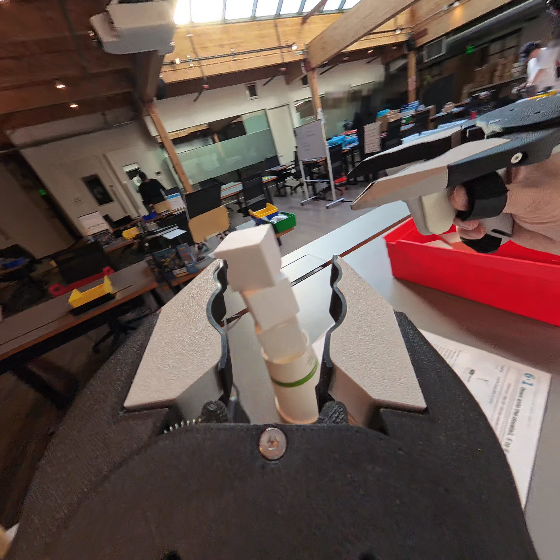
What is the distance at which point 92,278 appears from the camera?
7.556 ft

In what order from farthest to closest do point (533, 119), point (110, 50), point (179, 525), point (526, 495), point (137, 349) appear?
1. point (110, 50)
2. point (526, 495)
3. point (533, 119)
4. point (137, 349)
5. point (179, 525)

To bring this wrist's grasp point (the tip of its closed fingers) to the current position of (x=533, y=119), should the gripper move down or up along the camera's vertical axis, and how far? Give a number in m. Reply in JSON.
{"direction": "up", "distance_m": 0.091}

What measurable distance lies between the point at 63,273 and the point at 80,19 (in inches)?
132.75

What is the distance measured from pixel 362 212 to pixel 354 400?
163.99 inches

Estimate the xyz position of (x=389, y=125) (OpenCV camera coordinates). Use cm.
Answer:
(228.4, -320.7, 488.7)

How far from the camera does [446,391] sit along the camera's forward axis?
64mm

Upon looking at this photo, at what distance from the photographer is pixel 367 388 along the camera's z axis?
6.4 centimetres

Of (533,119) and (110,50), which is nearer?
(533,119)

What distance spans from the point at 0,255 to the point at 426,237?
764.1 cm

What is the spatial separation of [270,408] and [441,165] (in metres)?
0.349

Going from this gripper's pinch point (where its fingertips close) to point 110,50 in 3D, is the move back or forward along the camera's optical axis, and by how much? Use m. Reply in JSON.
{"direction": "forward", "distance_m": 2.244}

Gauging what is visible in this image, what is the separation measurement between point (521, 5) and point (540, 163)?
884.2 cm

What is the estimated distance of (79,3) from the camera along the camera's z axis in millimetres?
2871

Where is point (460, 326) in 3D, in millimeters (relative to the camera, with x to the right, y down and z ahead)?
(292, 76, 380)

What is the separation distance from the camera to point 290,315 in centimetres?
25.9

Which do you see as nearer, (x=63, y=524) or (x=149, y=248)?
(x=63, y=524)

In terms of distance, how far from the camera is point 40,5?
2.647 m

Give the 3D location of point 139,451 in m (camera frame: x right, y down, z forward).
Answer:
(-0.029, 0.036, 0.049)

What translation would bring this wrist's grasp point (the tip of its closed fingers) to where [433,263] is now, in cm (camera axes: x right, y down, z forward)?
(28.1, -1.6, 27.7)

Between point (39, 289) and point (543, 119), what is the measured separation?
6.788m

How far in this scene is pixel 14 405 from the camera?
2122 millimetres

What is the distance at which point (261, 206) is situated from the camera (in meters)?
4.338

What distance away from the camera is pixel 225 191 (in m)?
4.411

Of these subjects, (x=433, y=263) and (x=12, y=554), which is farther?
(x=433, y=263)

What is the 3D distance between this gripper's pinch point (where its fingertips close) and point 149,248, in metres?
1.663

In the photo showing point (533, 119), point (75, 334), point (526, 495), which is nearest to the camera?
point (533, 119)
